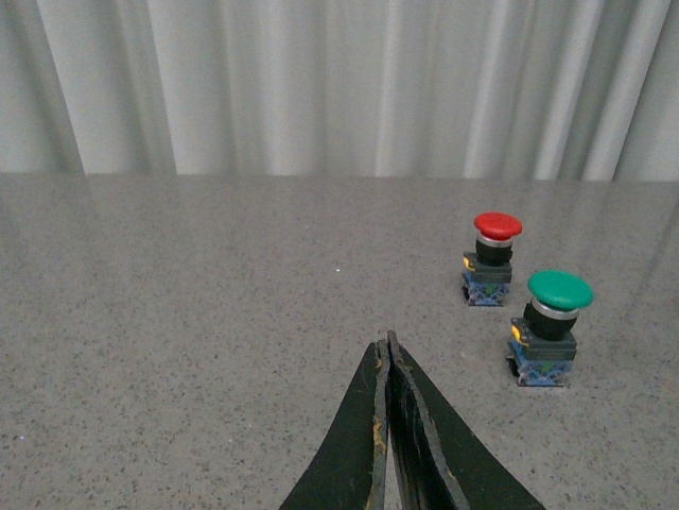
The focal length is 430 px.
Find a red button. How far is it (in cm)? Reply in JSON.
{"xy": [495, 225], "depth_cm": 34.2}
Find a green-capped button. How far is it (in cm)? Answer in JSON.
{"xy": [559, 289], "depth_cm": 26.2}
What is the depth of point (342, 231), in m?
0.504
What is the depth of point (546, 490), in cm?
22.7
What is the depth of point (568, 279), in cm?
27.1
